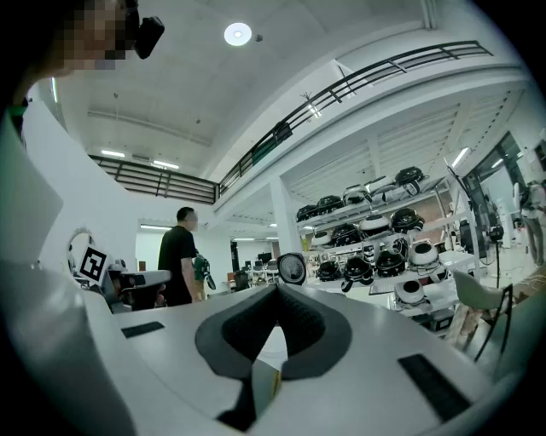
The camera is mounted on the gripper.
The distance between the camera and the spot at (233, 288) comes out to 4.53 m.
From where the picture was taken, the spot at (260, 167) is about 2.18 m away.
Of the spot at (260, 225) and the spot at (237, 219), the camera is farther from the spot at (260, 225).
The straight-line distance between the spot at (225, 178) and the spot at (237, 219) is 1.40 m.
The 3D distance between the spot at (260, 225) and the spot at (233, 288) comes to 2.70 m.
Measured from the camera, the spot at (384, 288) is 1.52 m away.
